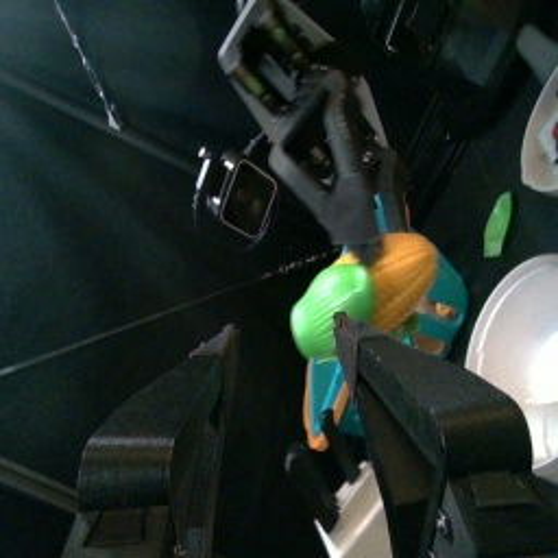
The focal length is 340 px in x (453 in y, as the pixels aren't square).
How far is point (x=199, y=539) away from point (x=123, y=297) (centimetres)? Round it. I get 54cm.
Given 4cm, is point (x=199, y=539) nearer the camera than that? no
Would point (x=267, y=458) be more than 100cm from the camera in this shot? no
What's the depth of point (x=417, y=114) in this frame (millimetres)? Maybe 663mm.
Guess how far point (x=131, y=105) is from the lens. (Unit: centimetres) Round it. 72cm, roughly.
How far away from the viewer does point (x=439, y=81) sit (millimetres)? Around 478mm.
